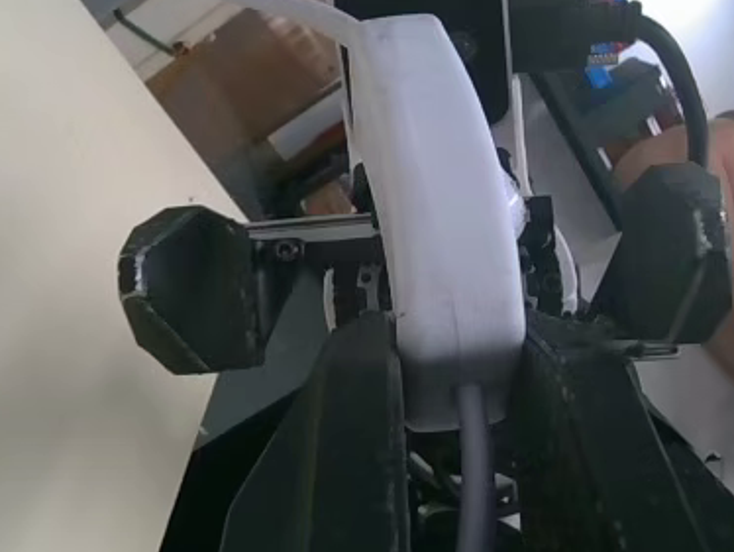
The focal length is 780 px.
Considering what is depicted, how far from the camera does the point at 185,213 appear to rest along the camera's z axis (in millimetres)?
150

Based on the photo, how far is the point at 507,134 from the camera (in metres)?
0.190

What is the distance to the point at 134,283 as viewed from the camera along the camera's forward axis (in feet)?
0.420

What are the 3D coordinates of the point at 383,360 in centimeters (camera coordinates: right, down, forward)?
(0.2, 0.9, 7.8)

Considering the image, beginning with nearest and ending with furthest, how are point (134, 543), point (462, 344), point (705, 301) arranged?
point (462, 344) < point (705, 301) < point (134, 543)

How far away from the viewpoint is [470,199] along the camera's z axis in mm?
88

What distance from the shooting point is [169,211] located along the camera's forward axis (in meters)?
0.151

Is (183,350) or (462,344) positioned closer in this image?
(462,344)

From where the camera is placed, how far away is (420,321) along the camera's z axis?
0.085 m

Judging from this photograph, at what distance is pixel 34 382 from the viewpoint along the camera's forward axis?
29.2 centimetres

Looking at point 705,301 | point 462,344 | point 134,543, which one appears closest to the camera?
point 462,344

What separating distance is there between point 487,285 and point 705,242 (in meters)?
0.056

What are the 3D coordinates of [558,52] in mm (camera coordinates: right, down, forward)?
(47, -55, 186)

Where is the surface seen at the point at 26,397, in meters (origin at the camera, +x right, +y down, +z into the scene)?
(-0.124, 0.044, 0.284)

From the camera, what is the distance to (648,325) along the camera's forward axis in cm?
14.7

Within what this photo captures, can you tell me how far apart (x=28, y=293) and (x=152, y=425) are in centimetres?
7.7

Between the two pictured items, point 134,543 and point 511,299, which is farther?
point 134,543

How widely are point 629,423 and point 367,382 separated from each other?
0.024 m

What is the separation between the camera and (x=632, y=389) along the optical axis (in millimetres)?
72

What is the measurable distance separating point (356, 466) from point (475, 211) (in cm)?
3.4

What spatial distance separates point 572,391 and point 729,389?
88.1 cm
